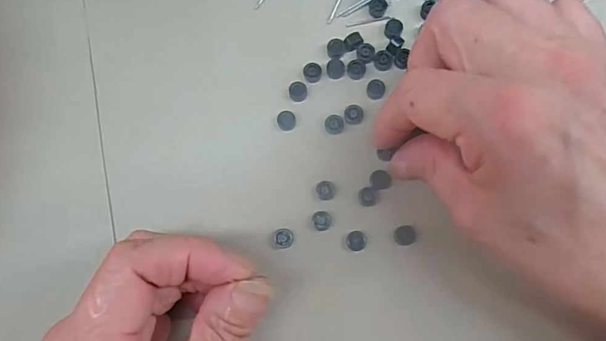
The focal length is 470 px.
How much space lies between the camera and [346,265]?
0.219 metres

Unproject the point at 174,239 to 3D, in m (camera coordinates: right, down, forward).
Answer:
(-0.045, 0.024, 0.162)

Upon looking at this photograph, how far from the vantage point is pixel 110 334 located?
0.149 meters

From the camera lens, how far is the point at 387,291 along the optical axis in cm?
21.6

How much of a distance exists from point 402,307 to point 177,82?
156 millimetres

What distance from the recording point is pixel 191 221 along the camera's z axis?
22.4 cm

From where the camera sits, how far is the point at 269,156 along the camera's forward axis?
0.231m

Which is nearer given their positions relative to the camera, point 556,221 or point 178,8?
point 556,221

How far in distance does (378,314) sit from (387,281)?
15 millimetres

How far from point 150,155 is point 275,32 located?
3.52 inches

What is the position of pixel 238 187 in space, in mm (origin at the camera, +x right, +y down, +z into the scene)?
(-32, 8, 229)

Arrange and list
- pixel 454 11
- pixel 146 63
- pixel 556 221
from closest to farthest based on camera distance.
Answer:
pixel 556 221 < pixel 454 11 < pixel 146 63

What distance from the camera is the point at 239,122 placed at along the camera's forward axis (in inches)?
9.29

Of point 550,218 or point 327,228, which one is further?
point 327,228

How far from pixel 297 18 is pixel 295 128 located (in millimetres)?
58

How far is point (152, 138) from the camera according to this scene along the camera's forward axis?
0.235 metres

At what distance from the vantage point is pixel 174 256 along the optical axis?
6.33 inches

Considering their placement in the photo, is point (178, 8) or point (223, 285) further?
point (178, 8)

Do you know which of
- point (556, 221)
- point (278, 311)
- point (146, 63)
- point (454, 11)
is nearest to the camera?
point (556, 221)

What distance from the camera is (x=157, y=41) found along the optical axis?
0.244 m

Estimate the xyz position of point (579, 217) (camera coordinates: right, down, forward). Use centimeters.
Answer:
(8.3, 1.4, 14.0)

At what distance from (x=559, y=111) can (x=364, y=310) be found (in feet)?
0.399

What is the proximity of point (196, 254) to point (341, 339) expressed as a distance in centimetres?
8.8
